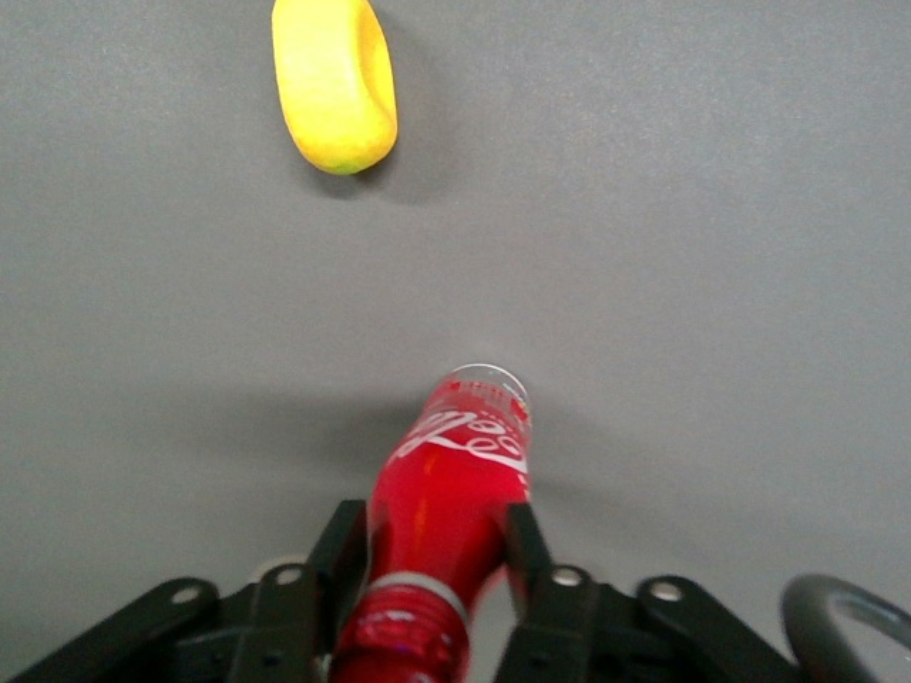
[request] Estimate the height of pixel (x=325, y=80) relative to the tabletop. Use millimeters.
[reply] 54
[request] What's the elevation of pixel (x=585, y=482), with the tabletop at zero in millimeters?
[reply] 0
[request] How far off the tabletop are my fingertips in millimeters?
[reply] 130
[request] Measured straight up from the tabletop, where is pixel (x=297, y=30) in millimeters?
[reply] 56
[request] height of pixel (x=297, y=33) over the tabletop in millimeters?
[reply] 56
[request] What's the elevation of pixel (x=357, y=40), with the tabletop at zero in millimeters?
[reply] 50
